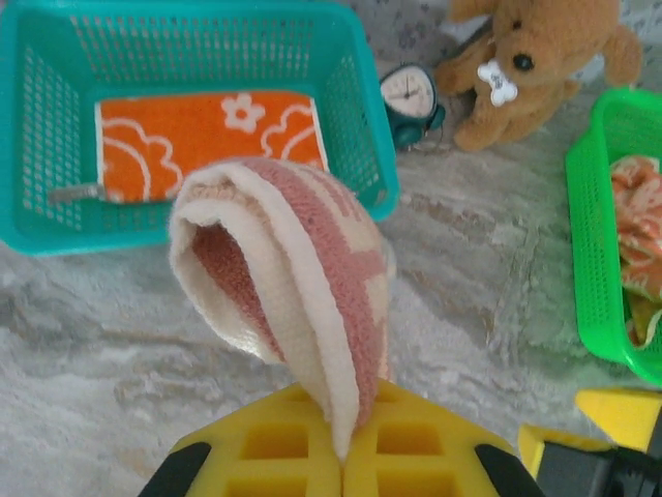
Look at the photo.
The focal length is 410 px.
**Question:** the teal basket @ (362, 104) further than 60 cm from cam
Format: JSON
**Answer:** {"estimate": false}

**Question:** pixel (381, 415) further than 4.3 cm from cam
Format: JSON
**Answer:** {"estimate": true}

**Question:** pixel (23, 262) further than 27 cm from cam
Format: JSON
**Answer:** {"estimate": true}

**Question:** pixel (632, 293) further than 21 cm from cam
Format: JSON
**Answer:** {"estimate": true}

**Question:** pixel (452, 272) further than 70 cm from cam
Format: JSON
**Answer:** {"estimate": false}

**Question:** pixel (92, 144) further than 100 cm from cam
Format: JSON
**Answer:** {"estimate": false}

